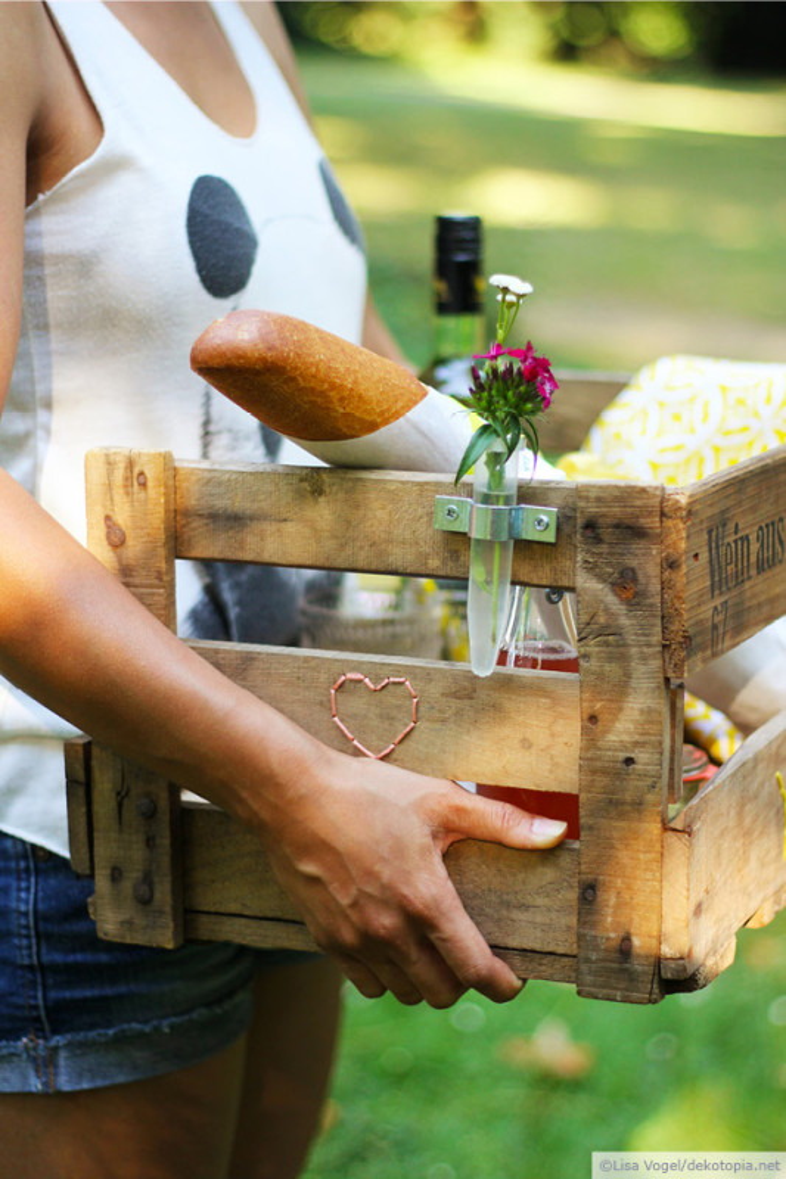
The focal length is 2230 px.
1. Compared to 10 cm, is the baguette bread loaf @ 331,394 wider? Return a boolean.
False
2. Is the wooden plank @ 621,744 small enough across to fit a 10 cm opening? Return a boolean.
True
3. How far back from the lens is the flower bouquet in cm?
134
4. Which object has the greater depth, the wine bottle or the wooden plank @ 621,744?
wine bottle
